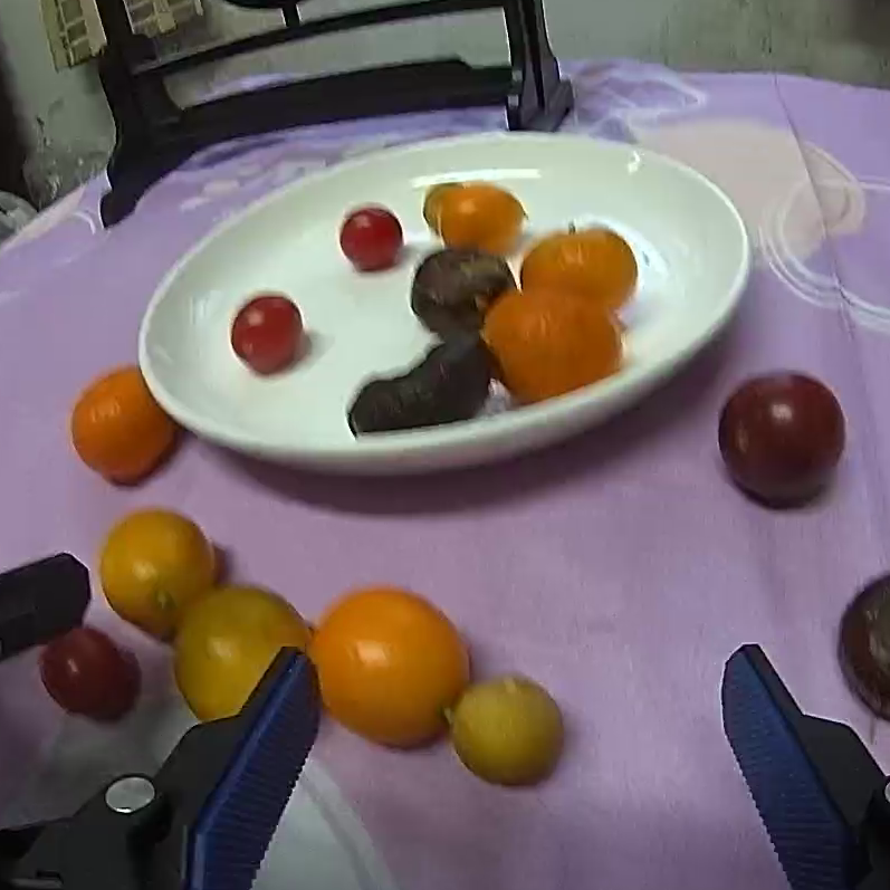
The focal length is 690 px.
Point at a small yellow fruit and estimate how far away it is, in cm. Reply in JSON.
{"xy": [507, 728], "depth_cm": 14.1}
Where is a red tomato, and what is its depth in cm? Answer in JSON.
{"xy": [89, 671], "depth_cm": 16.2}
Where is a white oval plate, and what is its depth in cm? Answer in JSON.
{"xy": [208, 377], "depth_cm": 25.8}
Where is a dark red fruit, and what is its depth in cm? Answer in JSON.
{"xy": [782, 436], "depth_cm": 18.4}
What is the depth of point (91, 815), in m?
0.065
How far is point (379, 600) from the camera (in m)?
0.158
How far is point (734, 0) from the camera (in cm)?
79.3
